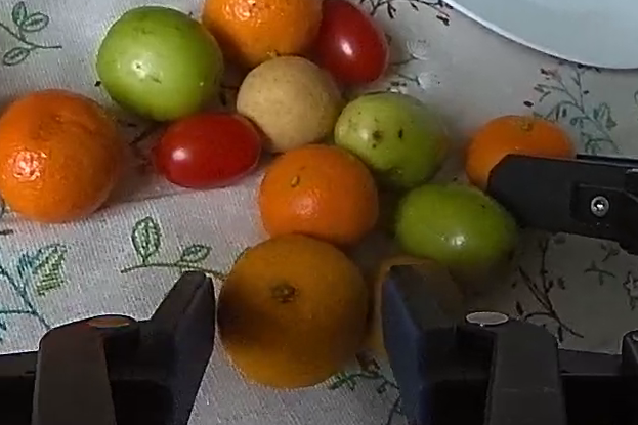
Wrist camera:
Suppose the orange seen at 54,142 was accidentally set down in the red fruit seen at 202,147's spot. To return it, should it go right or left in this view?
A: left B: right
A: left
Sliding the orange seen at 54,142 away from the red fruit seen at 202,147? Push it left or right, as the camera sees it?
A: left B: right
A: left
